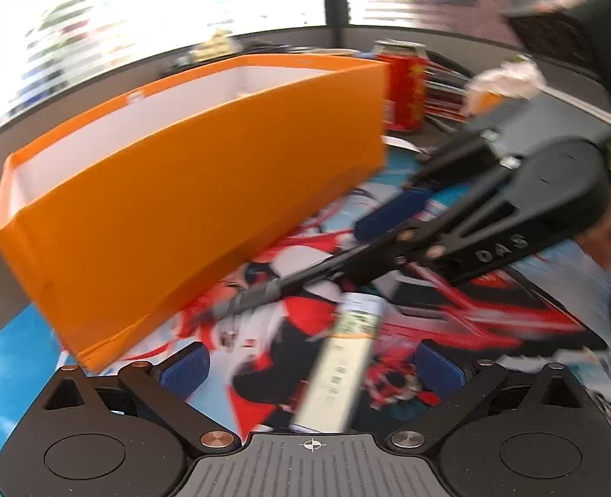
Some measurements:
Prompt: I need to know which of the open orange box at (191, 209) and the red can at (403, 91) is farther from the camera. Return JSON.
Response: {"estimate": "red can"}

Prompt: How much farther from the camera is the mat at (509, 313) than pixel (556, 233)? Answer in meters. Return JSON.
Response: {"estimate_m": 0.069}

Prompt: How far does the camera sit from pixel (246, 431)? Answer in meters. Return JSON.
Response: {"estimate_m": 0.128}

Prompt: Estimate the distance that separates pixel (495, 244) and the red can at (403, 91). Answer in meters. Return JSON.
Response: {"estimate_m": 0.292}

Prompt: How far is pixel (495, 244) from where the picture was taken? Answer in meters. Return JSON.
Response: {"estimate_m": 0.108}

